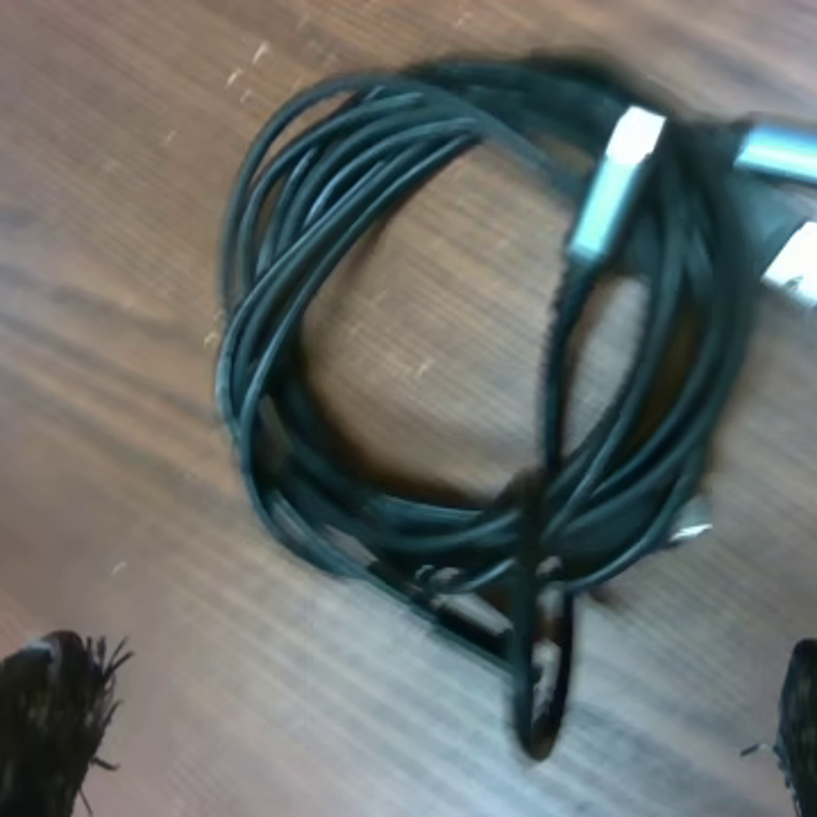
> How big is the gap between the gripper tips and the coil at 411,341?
109 mm.
